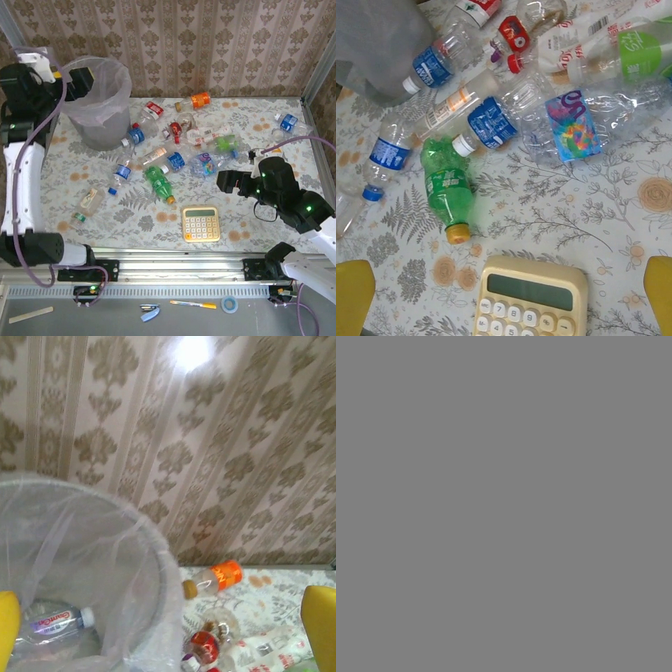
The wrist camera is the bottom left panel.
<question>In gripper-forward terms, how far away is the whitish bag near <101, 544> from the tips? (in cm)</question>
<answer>Around 25.7 centimeters</answer>
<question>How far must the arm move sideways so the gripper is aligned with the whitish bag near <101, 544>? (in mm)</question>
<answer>Left: 76 millimeters</answer>
